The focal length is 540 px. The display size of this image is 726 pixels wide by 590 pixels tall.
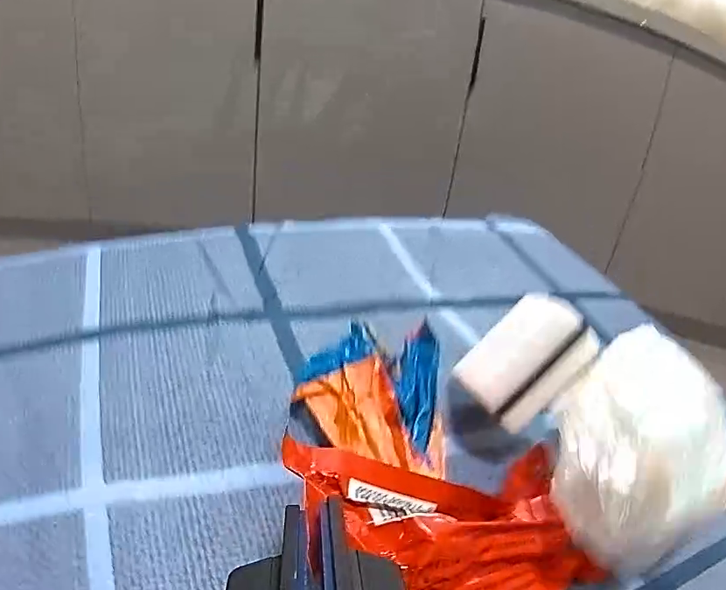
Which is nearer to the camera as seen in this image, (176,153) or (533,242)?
(533,242)

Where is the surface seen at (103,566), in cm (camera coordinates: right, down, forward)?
(-9.2, 9.5, 15.9)

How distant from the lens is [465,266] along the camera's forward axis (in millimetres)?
383

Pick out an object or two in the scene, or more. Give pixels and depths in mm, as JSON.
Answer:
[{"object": "red wrapper", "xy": [451, 535], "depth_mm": 159}, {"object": "white plastic bag", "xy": [642, 438], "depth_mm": 155}]

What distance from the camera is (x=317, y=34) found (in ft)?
3.258

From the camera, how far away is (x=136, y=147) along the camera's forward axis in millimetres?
1134

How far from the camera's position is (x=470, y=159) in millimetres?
1120

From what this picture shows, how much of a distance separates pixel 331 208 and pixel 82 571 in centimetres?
108.9

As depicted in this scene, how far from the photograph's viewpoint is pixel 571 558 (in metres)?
0.172

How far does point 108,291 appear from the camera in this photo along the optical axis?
297mm

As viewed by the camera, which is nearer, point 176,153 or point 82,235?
point 176,153

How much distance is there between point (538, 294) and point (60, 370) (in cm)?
30.7

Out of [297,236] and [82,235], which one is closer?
[297,236]

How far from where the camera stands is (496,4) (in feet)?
3.067

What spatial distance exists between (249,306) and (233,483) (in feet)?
0.399

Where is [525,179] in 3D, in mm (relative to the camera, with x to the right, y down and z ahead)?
(354, -259, 1130)

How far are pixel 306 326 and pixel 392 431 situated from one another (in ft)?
0.352

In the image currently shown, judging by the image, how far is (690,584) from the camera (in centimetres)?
18.7
